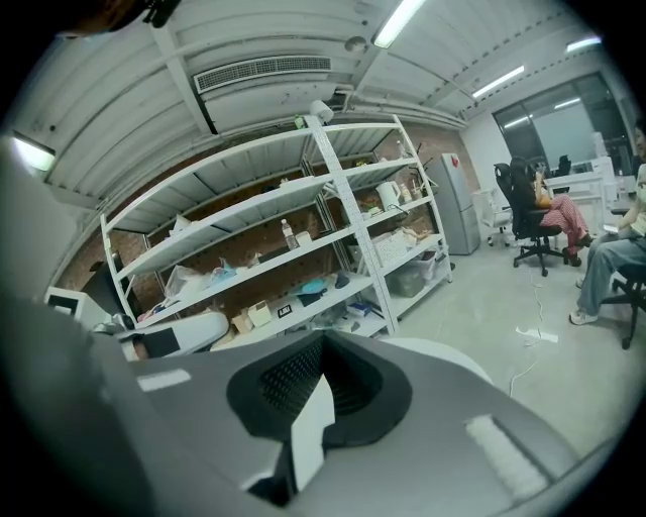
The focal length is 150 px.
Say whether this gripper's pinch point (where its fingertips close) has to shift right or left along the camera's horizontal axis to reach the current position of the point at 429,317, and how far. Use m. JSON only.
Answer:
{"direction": "right", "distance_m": 0.940}

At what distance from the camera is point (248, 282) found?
145.4 cm

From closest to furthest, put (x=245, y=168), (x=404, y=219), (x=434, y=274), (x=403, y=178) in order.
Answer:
(x=245, y=168) → (x=434, y=274) → (x=404, y=219) → (x=403, y=178)

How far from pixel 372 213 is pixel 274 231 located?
97.8 cm

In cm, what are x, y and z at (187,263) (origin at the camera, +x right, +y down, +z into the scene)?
(-143.3, 6.8, 127.5)

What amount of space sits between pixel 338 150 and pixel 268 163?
29.80 inches

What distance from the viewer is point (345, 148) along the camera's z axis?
1.443 meters

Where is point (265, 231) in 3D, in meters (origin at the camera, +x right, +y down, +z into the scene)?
(-0.598, -0.254, 1.492)

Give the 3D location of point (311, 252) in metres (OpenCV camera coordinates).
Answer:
(-0.138, -0.038, 1.621)

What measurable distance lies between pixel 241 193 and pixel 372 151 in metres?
1.687

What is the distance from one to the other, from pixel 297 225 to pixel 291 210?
0.172 m

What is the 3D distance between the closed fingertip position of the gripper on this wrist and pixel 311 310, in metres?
0.965

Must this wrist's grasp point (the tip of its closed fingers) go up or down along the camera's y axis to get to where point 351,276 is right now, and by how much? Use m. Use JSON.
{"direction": "down", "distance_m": 0.118}

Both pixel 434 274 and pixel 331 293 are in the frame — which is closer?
pixel 331 293

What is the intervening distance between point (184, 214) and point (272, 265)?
1.250 metres

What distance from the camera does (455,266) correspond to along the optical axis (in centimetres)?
163.1

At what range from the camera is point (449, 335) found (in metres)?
0.867

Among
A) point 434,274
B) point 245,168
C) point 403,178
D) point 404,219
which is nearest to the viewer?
point 245,168

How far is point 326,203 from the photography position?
5.192 ft

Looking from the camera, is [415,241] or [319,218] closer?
[415,241]

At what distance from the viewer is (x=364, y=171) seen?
1.085m

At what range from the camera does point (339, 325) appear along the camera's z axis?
1.319 meters

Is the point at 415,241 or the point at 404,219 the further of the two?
the point at 404,219

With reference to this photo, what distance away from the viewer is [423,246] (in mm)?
1277

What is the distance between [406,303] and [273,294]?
1308mm

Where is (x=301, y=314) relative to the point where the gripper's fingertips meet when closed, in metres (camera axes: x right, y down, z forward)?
(-0.150, 0.344, 0.888)

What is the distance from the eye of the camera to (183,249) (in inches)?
41.40
